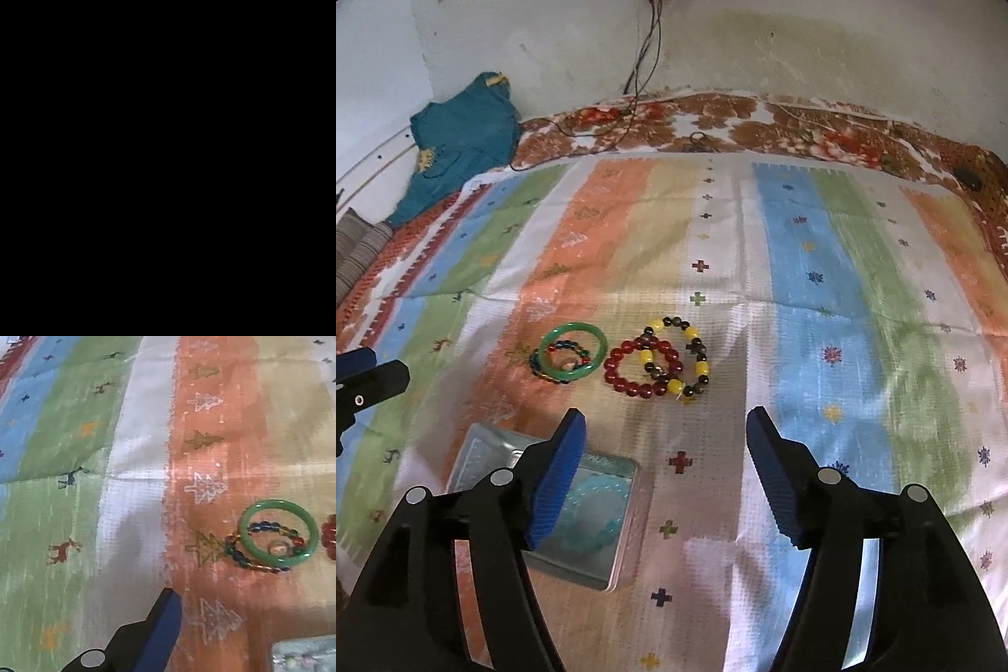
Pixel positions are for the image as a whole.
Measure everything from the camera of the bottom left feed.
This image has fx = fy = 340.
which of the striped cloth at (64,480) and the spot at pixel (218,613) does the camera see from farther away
The striped cloth at (64,480).

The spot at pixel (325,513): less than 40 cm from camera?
Yep.

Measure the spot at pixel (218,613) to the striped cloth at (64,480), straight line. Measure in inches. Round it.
8 in.

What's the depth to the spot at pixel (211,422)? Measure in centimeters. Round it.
39 cm.

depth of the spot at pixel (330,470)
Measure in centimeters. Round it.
32 cm.

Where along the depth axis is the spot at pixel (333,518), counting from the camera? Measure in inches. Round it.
12 in.

